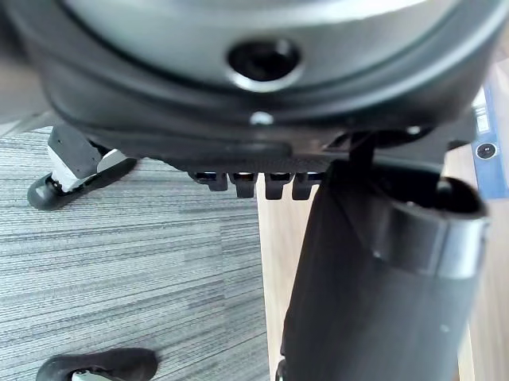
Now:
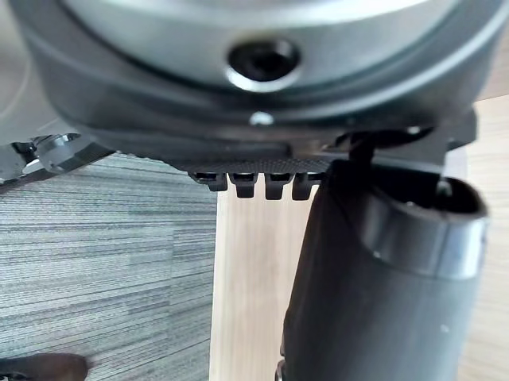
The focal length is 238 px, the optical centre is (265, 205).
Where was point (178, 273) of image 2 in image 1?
[229, 267]
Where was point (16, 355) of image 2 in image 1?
[93, 351]
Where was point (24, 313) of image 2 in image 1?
[97, 311]
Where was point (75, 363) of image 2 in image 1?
[146, 357]
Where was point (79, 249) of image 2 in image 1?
[140, 248]
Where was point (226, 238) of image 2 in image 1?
[270, 229]
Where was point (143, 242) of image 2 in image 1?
[194, 239]
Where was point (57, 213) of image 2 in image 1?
[118, 217]
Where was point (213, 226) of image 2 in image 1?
[256, 220]
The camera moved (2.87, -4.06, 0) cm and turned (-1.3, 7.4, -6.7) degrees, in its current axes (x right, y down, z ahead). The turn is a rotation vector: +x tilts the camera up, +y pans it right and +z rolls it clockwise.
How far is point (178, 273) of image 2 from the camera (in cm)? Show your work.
Match in image 1: (229, 267)
Lens distortion: small
Without the rotation = (229, 267) rotated by (1.3, -7.4, 6.7) degrees = (190, 257)
Parallax in y = 257 − 273 = -16 px
Pixels from centre = 257 − 205 = 52 px
Depth = (focal length × move down − pixels from centre × move ahead) ÷ parallax = (238 × (-4.06) − 52 × 0) ÷ (-16) = (-966.28 − 0) ÷ (-16) = -966.28 ÷ (-16) = 60.4 cm
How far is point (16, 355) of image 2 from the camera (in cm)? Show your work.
Match in image 1: (93, 351)
Lens distortion: too large to triangulate
Depth ≈ 40.9 cm
